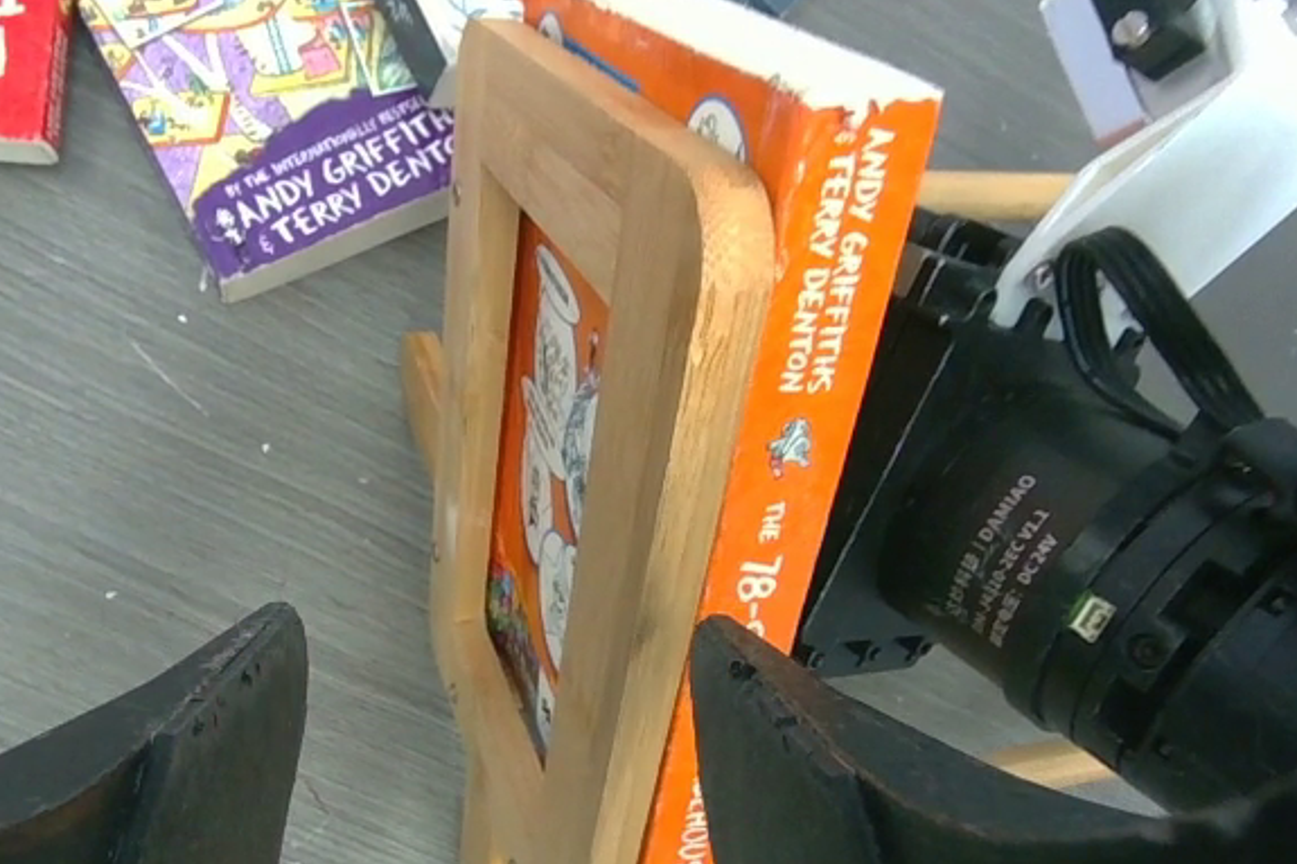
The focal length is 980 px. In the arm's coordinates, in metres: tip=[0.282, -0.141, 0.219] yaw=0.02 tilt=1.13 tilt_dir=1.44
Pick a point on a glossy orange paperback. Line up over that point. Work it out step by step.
Glossy orange paperback: at (813, 292)
Spot straight below the gripper: (325, 707)
Gap right in the image ≈ 0.039 m
Gap up in the image ≈ 0.048 m
Image right, in the arm's axes = (cos(yaw), sin(yaw)) = (cos(0.02), sin(0.02)) = (1.000, 0.020)
Image up, in the arm's axes = (-sin(yaw), cos(yaw)) = (-0.020, 1.000)
Move = gap right × image right + gap up × image up = 0.039 × (1.000, 0.020) + 0.048 × (-0.020, 1.000) = (0.038, 0.049) m
Target = tip + move = (0.282, -0.141) + (0.038, 0.049) = (0.320, -0.092) m
Length of the move = √(0.038² + 0.049²) = 0.062 m
Lined up before moving (within 0.02 m)? 0.062 ≥ 0.02, so no
